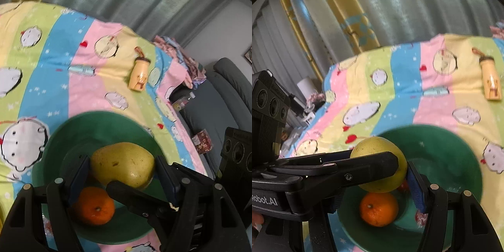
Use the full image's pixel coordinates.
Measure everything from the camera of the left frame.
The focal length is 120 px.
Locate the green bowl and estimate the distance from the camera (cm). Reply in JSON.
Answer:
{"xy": [92, 132], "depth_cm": 21.1}

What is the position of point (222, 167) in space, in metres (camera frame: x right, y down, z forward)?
(0.127, 0.054, 0.111)

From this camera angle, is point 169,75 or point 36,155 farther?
point 169,75

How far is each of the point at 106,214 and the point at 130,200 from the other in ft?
0.276

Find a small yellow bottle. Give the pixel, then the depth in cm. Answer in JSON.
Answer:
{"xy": [139, 75], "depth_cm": 42.7}

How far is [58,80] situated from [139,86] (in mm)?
294

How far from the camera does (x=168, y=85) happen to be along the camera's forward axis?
2.094 feet

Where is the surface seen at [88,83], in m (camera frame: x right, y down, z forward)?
(-0.115, -0.132, 0.338)

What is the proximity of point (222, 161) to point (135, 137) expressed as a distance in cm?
16.9

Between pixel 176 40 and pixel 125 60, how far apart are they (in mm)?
994

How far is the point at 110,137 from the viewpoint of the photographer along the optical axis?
23.7 centimetres

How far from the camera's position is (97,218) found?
119 mm

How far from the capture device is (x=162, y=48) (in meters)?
0.561

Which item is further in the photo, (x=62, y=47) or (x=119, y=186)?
(x=62, y=47)

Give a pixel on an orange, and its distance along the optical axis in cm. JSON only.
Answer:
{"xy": [94, 207], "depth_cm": 12.5}

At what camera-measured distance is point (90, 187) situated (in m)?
0.148

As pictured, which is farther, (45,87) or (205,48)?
(205,48)

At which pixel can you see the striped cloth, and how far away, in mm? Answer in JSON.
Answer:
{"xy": [46, 77], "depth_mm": 260}

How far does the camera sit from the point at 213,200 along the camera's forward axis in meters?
0.052

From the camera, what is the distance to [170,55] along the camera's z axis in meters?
0.557

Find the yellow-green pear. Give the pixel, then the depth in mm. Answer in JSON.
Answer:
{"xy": [124, 162], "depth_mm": 98}

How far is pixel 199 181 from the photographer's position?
0.397 ft
